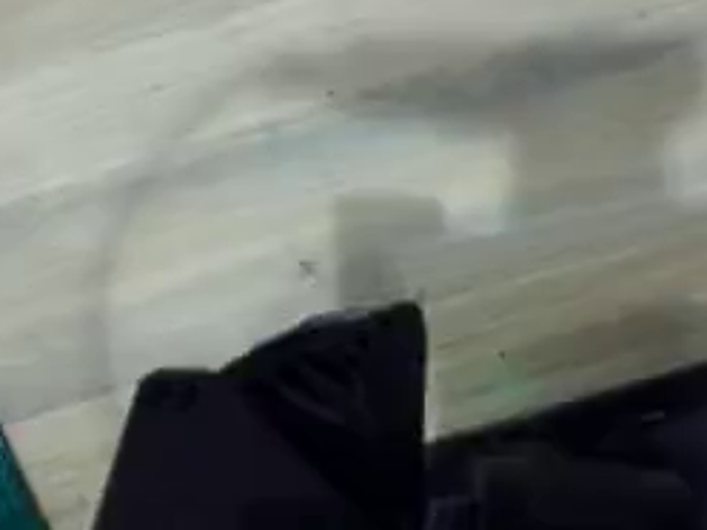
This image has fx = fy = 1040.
point (x=249, y=300) camera depth (cm) = 44.7
point (x=394, y=104) camera depth (cm) = 42.8
point (x=243, y=72) distance to camera (cm) = 43.1
point (x=260, y=89) depth (cm) = 43.2
point (x=446, y=346) depth (from camera) (cm) = 44.3
